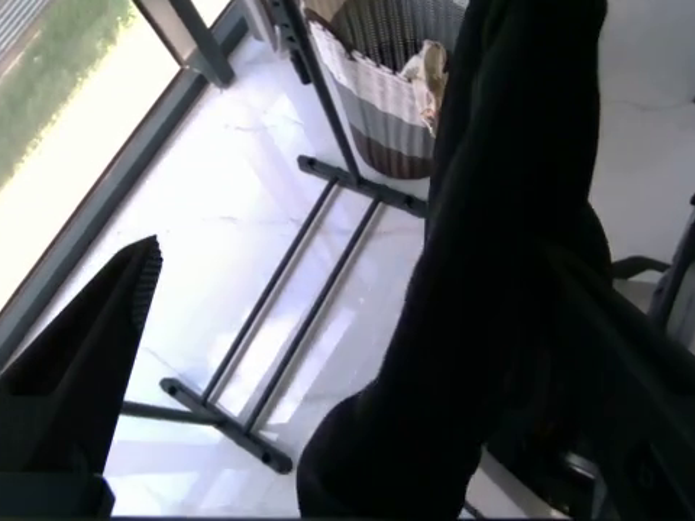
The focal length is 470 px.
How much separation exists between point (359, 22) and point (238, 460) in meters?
1.160

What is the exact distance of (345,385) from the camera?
115.2cm

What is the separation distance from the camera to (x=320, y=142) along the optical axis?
142.7cm

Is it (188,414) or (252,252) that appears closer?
(188,414)

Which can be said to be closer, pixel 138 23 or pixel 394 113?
pixel 394 113

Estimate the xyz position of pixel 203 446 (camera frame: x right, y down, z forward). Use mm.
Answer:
(-366, 470, 1155)

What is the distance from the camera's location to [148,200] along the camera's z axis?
57.73 inches

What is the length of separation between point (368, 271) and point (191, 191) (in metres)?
0.628

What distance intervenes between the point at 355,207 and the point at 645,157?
72.1 centimetres

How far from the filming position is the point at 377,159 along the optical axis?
125.9 cm

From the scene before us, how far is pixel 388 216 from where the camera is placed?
4.263 ft

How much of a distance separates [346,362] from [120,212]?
0.893 meters

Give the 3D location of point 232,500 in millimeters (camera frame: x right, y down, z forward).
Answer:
(-277, 573, 1099)

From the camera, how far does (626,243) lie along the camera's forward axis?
1169mm

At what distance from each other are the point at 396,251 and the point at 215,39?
88.6 centimetres

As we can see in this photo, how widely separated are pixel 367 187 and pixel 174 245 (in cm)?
60.1

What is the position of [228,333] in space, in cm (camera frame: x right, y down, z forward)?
(-32.8, 19.9, 125.5)

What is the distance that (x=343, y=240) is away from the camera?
1294mm

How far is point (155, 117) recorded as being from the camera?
1.519m

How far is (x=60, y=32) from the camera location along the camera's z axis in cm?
118.8

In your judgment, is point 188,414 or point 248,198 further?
point 248,198
